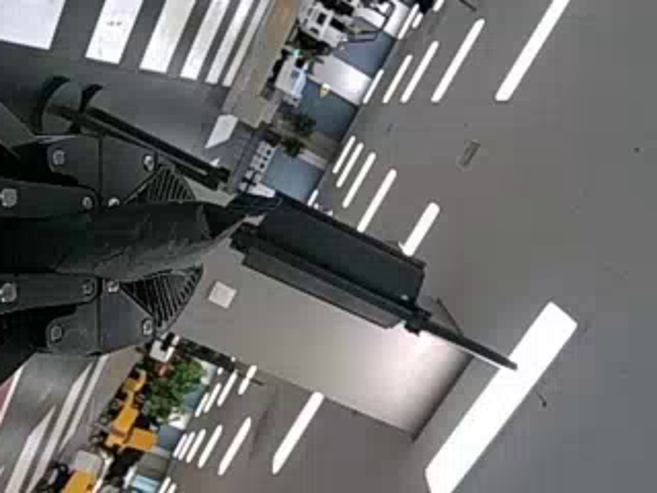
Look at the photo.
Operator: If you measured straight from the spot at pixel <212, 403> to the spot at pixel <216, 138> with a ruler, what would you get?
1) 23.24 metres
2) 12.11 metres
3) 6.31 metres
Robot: 3
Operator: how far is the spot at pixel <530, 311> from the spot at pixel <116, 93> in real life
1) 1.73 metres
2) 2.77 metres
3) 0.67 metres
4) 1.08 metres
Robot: 2
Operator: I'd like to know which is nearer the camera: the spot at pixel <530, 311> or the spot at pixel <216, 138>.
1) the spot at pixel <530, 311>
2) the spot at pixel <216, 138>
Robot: 1
